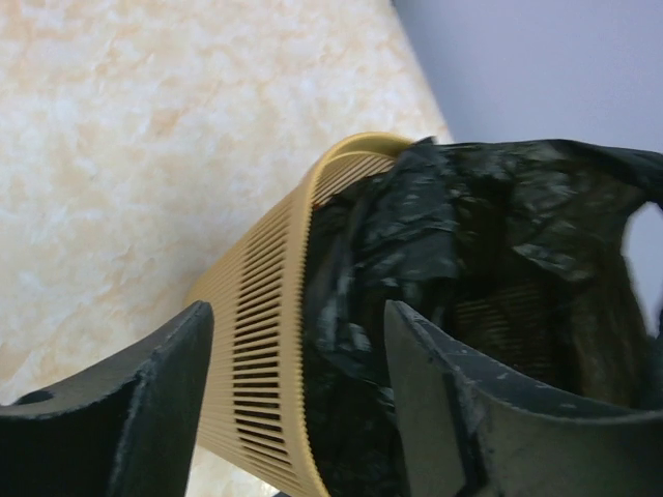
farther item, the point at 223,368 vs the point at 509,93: the point at 509,93
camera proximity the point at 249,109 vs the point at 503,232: the point at 503,232
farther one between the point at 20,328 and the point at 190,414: the point at 20,328
